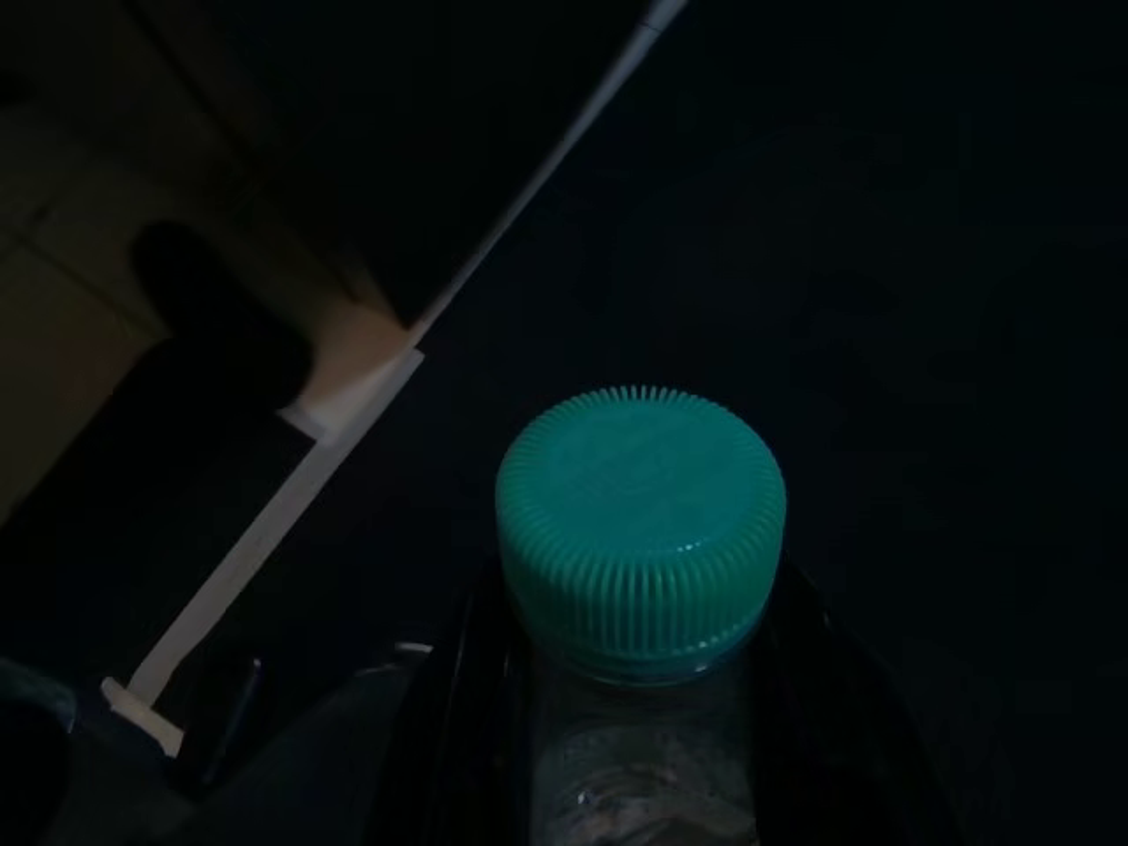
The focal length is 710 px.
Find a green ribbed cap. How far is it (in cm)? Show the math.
Position in the image: (644, 501)
Endpoints: (499, 535), (781, 535)
Size in the image = 781 - 499 = 282 px
True size ~ 2.8 cm
Depth = focal length * true size / size in the image = 710 * 2.8 / 282 = 7.0 cm
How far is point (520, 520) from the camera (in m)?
0.070
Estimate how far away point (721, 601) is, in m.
0.067
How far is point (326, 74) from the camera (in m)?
0.359
